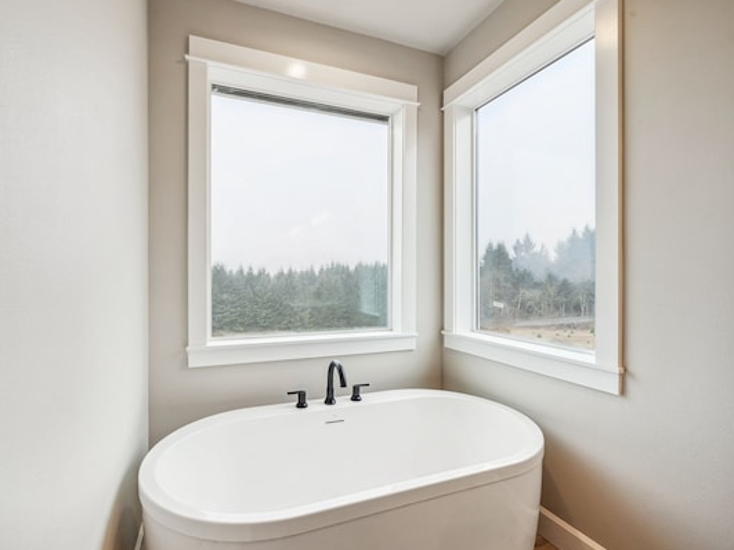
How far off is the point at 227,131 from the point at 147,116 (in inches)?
16.6

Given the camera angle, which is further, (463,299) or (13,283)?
(463,299)

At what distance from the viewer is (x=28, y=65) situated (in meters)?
0.68

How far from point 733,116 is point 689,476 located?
1.17 m

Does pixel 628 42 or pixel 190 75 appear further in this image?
pixel 190 75

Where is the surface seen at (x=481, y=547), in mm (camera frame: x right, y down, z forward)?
(399, 962, 1367)

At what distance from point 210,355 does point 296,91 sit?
1541mm

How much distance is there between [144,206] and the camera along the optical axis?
5.65 ft

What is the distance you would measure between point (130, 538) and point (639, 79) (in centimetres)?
260

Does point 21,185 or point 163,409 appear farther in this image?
point 163,409

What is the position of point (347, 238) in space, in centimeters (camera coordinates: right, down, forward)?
(-13, -23, 241)

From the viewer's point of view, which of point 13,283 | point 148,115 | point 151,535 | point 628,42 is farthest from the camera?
point 148,115

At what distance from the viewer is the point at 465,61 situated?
2.38 m

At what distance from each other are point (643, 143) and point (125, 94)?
6.31 ft

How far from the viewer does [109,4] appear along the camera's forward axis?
1153mm

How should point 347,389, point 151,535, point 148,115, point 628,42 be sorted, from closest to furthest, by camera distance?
point 151,535
point 628,42
point 148,115
point 347,389

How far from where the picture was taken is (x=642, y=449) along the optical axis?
148cm

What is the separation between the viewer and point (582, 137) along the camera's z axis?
182cm

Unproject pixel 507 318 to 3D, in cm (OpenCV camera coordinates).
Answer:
(80, 25, 224)

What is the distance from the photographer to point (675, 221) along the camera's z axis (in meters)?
1.40

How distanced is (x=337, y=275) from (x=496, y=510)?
1447mm

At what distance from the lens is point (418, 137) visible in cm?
247

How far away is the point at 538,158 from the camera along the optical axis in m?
2.07
